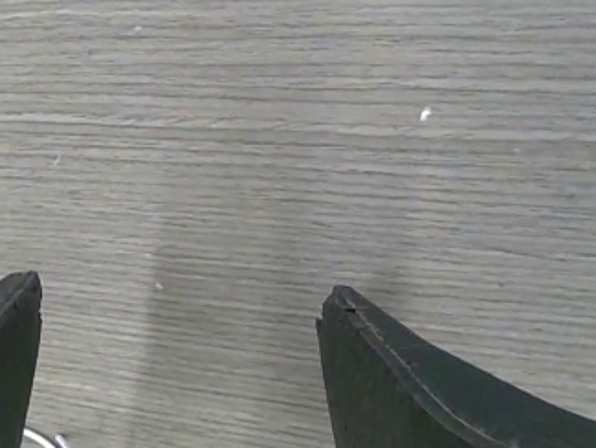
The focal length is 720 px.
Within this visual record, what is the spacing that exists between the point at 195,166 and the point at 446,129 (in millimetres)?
73

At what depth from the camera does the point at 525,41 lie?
20.6cm

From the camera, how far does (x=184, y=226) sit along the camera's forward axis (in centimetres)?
21.4

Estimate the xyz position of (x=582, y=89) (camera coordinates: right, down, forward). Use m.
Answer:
(0.075, -0.036, 0.203)

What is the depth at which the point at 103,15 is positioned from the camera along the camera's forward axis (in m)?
0.23

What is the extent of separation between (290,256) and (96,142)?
0.07 metres

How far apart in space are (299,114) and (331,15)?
0.03 meters

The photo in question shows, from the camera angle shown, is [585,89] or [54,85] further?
[54,85]

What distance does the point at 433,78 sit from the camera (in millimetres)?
208

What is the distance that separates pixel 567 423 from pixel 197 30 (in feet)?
0.56

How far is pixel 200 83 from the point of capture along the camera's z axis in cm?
21.8

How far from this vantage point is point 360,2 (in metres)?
0.21

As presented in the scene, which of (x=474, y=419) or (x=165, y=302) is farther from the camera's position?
(x=165, y=302)

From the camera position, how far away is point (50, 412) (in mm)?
213

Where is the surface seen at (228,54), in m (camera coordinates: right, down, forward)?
(-0.021, -0.052, 0.217)

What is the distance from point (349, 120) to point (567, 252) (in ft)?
0.22

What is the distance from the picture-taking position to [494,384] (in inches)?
3.84

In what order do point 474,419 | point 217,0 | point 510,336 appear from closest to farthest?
point 474,419
point 510,336
point 217,0

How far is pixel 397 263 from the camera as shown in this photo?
20.4 centimetres

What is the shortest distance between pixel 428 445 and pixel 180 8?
17.1 cm

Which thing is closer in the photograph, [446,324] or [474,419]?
[474,419]

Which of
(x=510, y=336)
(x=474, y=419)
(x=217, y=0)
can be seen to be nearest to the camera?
(x=474, y=419)

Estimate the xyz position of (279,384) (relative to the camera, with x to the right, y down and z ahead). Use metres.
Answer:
(-0.006, 0.045, 0.205)
